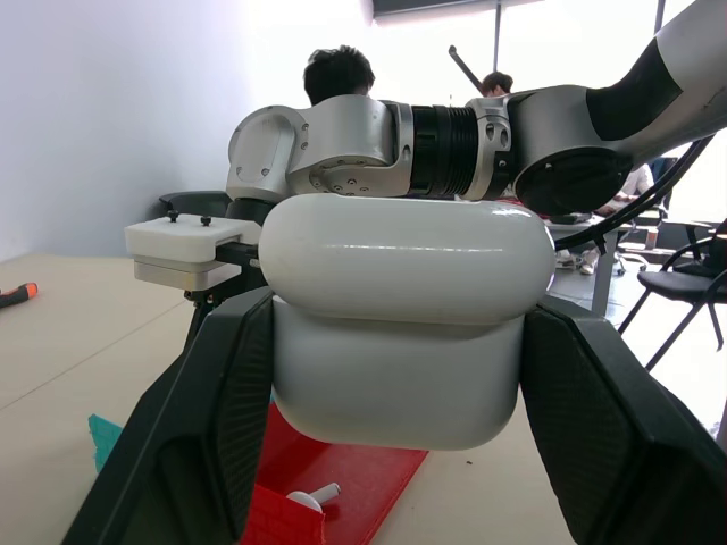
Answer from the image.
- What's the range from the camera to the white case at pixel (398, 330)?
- approx. 85 mm
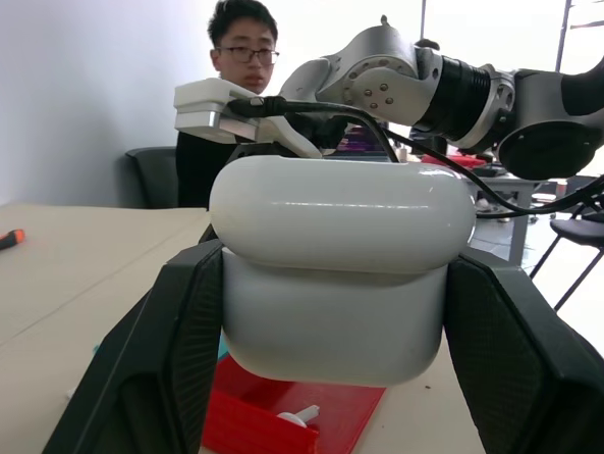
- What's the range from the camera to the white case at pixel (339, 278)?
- approx. 85 mm
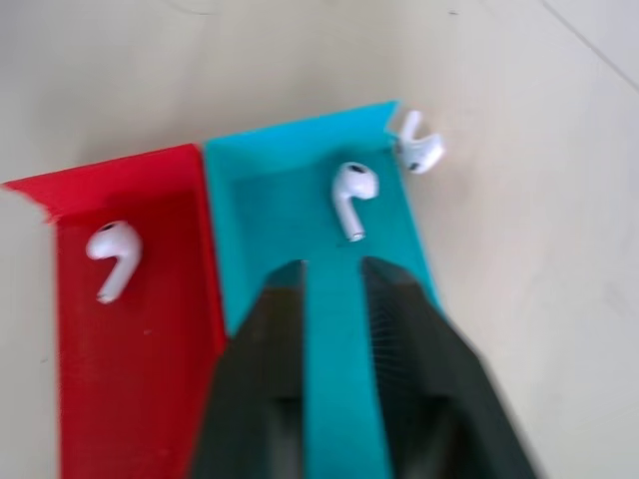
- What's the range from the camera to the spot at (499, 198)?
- approx. 178 mm
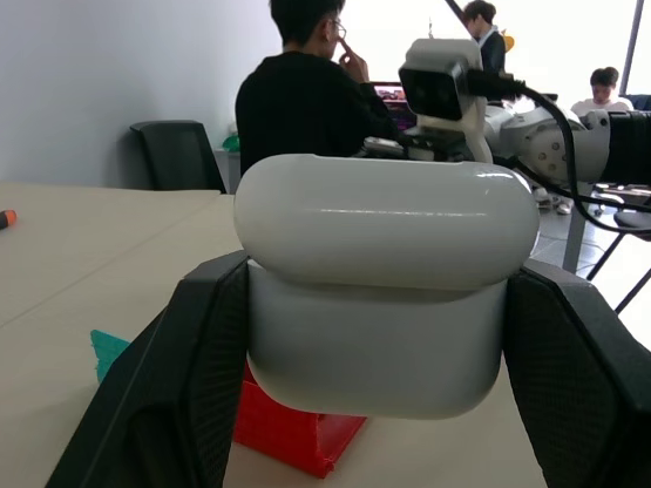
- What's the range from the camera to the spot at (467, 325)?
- approx. 83 mm
